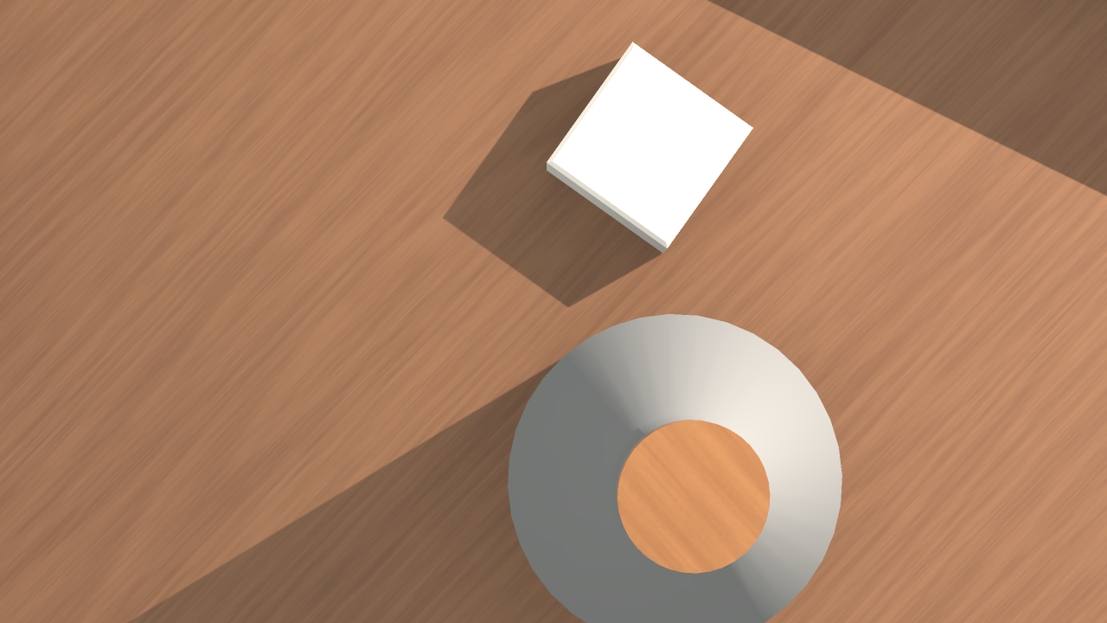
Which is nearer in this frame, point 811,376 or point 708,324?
point 708,324

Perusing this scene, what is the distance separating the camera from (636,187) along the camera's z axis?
3.284 feet

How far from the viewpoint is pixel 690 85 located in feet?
3.29

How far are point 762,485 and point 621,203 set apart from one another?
271 mm

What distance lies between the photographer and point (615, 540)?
0.81 metres

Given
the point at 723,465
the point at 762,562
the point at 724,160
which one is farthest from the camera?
the point at 724,160

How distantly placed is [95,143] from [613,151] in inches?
5.84

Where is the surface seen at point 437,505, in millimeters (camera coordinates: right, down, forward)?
(-32, 54, 1039)

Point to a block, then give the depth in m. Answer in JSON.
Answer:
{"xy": [648, 147], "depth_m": 1.001}

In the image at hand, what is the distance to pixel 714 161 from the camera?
1.00m

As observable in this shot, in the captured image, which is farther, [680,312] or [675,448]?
[680,312]

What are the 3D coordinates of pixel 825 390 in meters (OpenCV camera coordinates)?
(0.075, 0.022, 1.040)

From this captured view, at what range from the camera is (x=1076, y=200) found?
1041mm

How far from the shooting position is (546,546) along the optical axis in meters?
0.84

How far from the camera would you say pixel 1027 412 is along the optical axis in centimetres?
103.9

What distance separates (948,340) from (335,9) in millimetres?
193

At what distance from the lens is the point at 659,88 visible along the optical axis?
3.286 feet

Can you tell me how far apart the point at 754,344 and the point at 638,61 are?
0.563 feet
